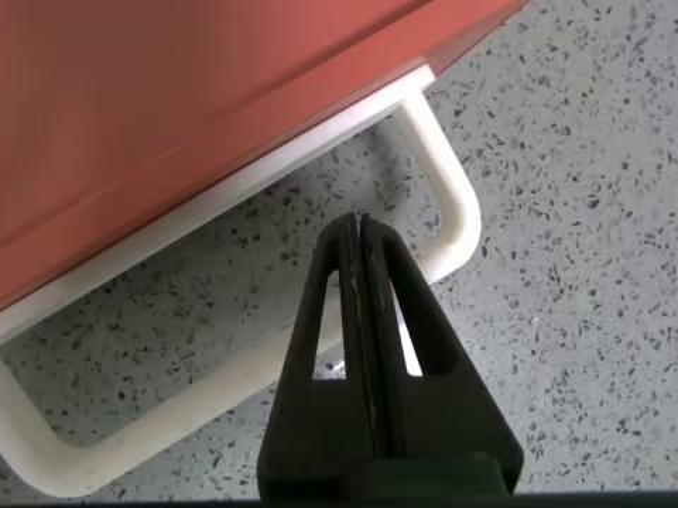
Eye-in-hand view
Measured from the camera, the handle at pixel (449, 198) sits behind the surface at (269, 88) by 41 mm.
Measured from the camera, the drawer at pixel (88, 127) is 86 mm away.
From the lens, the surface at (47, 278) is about 93 mm away.
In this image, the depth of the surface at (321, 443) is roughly 68 mm.
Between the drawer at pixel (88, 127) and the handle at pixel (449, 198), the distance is 93 mm.
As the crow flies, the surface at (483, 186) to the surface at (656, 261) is 82 mm.
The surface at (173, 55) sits 88 mm from the camera.
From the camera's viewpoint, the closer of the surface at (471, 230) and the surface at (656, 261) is the surface at (471, 230).
